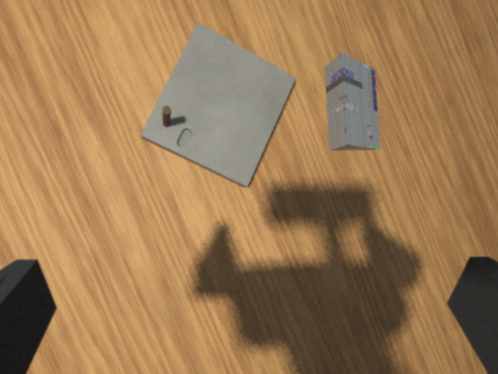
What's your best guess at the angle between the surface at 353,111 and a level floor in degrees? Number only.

31

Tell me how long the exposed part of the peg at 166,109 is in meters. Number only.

0.044

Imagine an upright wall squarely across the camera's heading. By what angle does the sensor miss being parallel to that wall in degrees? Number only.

76

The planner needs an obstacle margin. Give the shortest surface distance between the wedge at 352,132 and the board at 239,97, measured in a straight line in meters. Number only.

0.039

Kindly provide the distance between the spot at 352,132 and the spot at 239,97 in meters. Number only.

0.115

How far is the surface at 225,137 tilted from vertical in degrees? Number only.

90

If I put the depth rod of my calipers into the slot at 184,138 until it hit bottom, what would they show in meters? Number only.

0.005

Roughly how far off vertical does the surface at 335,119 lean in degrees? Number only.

0

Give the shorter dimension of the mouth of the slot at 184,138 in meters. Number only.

0.010

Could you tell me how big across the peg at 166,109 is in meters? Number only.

0.007

